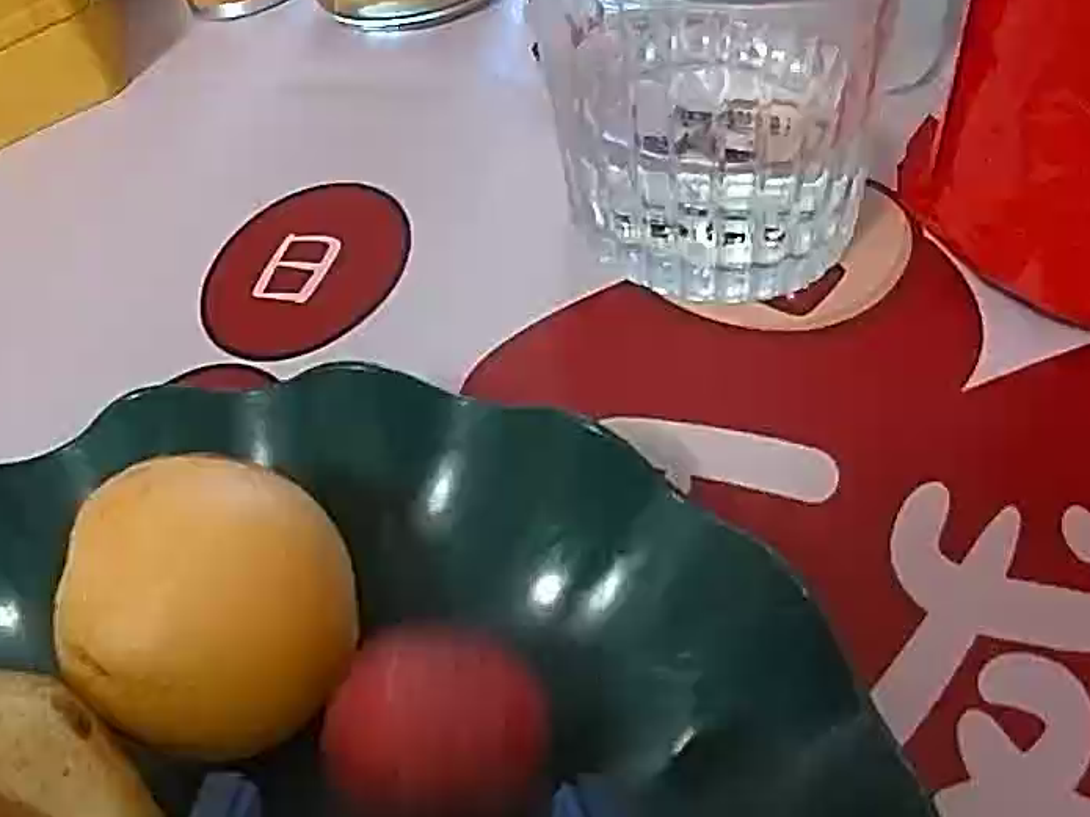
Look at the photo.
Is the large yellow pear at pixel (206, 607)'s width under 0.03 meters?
No
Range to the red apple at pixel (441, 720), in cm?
That's 15.2 centimeters.
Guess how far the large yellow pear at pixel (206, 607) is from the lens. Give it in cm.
Approximately 14.7 centimeters.
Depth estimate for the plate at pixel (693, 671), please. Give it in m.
About 0.154 meters.
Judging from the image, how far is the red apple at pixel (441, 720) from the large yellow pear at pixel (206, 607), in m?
Estimated: 0.041 meters.
